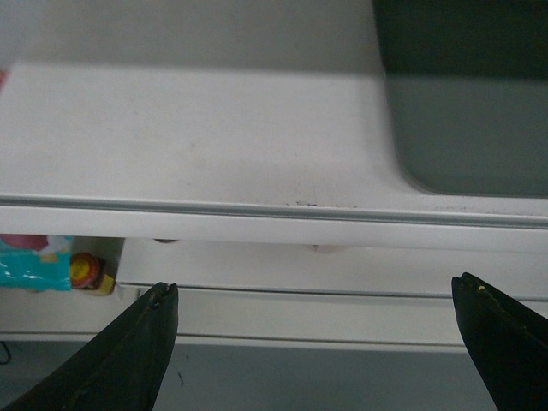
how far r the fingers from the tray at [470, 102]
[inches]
10.2 inches

